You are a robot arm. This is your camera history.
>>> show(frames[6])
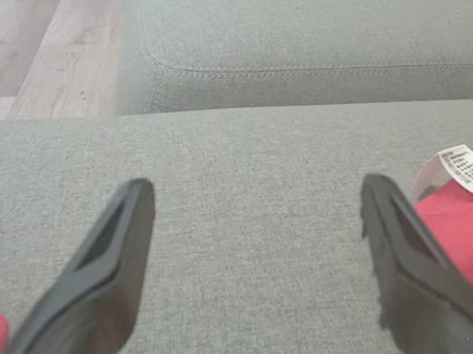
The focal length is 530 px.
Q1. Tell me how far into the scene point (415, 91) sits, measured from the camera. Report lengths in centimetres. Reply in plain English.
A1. It's roughly 58 centimeters from the lens.

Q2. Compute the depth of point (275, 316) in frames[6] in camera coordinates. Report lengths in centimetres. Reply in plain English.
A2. I'd estimate 23 centimeters.

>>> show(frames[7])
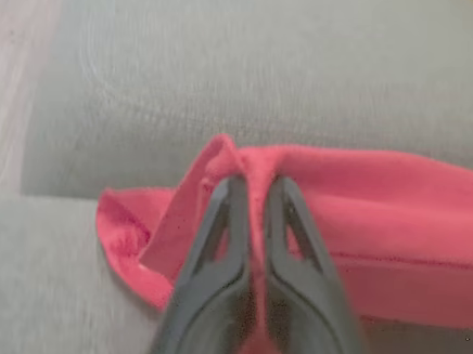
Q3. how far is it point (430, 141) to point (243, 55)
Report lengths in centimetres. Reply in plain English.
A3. Roughly 17 centimeters.

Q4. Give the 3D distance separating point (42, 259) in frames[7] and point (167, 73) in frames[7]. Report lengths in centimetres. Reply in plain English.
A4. Best guess: 21 centimeters.

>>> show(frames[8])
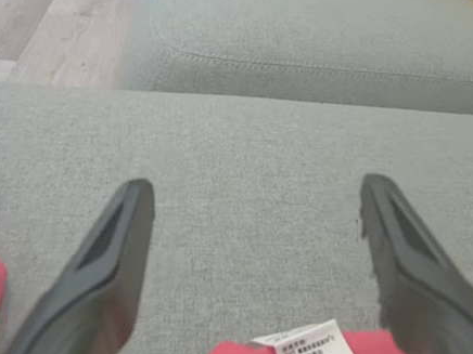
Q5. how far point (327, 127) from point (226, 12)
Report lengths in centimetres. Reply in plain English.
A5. Roughly 28 centimeters.

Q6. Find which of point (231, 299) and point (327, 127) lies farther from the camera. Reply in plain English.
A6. That's point (327, 127).

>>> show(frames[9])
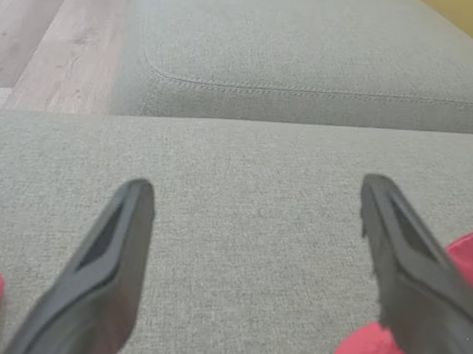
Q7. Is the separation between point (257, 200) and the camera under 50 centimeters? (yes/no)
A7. Yes

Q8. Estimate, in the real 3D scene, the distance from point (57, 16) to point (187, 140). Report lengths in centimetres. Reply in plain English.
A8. That's roughly 143 centimeters.

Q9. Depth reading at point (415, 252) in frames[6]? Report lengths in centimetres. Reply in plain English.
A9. It's roughly 8 centimeters from the lens.

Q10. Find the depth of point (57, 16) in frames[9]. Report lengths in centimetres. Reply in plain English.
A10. Depth: 165 centimeters.

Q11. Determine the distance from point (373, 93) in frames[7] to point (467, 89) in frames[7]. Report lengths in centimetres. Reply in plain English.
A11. I'd say 11 centimeters.

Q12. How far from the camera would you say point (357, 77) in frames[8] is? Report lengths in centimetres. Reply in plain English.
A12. I'd estimate 58 centimeters.

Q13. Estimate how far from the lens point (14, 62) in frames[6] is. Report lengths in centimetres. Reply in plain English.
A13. Depth: 134 centimeters.

